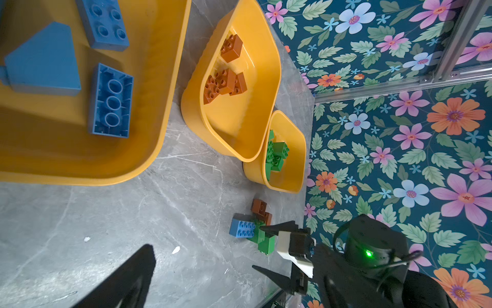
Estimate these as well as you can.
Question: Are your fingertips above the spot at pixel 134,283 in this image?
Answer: yes

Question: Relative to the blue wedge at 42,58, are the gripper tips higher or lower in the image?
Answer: lower

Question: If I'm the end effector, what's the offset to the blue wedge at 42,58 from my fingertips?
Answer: left by 0.146 m, up by 0.091 m and forward by 0.088 m

